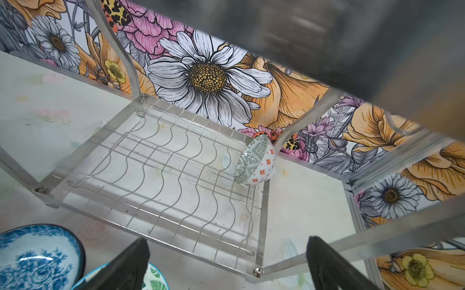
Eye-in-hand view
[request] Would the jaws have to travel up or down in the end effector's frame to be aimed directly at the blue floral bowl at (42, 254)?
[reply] Shift down.
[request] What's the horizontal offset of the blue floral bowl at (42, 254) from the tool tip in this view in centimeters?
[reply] Just about 25.5 centimetres to the left.
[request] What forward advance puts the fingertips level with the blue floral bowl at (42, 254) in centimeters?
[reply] 8.3 centimetres forward.
